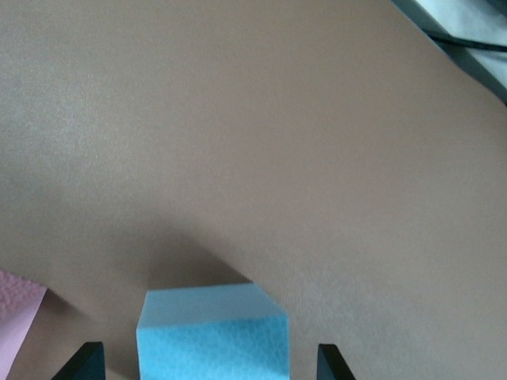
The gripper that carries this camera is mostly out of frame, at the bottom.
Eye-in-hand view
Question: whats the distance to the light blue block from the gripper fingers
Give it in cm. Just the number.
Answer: 2.9

